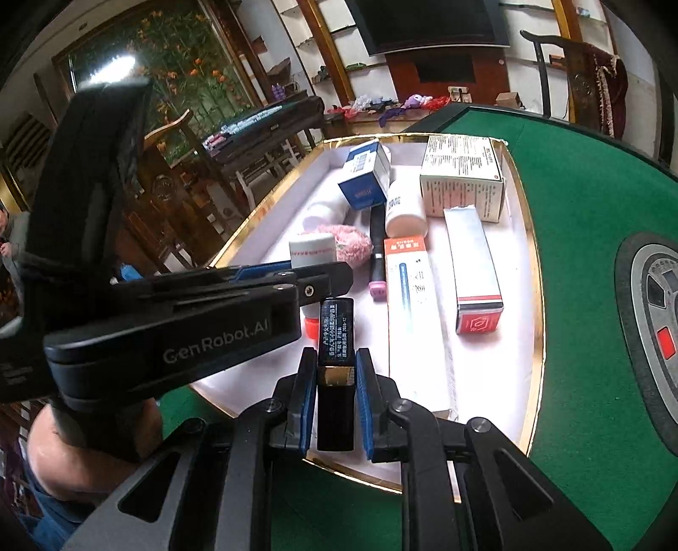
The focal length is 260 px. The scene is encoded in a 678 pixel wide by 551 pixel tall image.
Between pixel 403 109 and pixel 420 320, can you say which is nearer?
pixel 420 320

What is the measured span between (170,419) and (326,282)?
7.36 inches

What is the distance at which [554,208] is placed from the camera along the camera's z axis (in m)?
0.18

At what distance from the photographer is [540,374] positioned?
0.270ft

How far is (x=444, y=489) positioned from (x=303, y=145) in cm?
289.1

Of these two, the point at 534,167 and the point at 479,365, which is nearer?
the point at 479,365

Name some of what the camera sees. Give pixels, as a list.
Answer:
- gold band (336, 376)

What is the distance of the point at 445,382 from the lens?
0.11 metres

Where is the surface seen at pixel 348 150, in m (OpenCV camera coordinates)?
(0.016, -0.175, 0.300)

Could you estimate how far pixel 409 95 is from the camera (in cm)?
182.2

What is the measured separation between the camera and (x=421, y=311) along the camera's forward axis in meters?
0.14

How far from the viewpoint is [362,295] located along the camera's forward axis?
0.18m

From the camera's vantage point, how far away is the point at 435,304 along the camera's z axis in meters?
0.14

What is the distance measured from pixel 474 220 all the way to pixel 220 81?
319.9cm

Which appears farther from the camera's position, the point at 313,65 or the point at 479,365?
the point at 313,65

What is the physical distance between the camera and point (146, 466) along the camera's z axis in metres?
0.04

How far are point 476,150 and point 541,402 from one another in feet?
0.71

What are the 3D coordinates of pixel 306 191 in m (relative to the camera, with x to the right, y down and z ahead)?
(-0.035, -0.112, 0.290)
